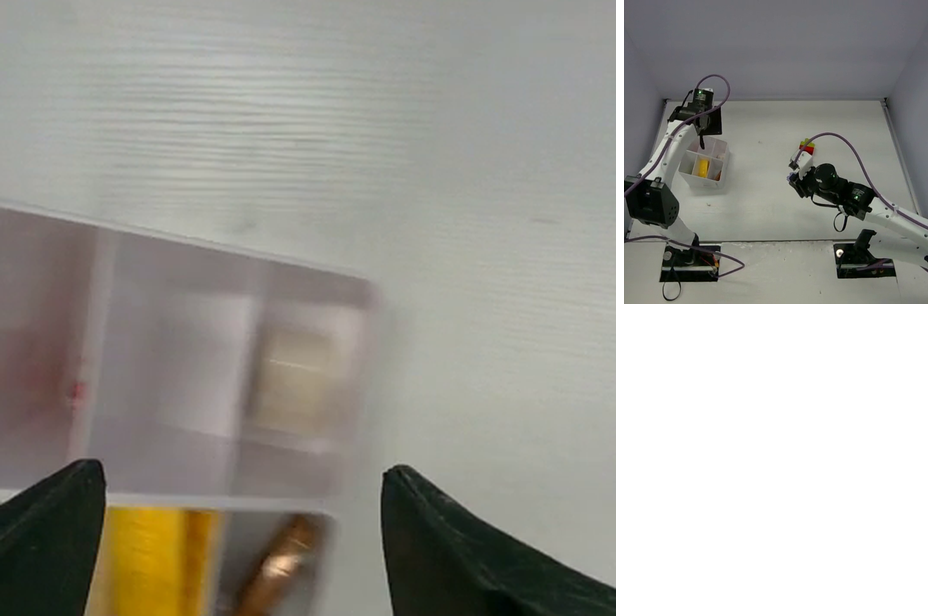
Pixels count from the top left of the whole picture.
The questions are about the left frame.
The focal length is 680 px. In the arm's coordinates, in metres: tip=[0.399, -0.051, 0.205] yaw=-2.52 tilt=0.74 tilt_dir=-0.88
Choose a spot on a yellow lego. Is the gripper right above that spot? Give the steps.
Yellow lego: pixel (151, 565)
Where the gripper would land: (276, 384)
Error right in the image ≈ -0.055 m
Error up in the image ≈ -0.080 m
Image right, in the arm's axes = (cos(yaw), sin(yaw)) = (cos(-2.52), sin(-2.52)) = (-0.813, -0.582)
Image up, in the arm's axes = (-sin(yaw), cos(yaw)) = (0.582, -0.813)
Move = error right × image right + error up × image up = -0.055 × (-0.813, -0.582) + (-0.080) × (0.582, -0.813) = (-0.002, 0.097) m
Target = tip + move = (0.399, -0.051) + (-0.002, 0.097) = (0.397, 0.046) m
Distance to move = √((-0.002)² + 0.097²) = 0.097 m
Lined up (within 0.02 m)? 0.097 ≥ 0.02, so no
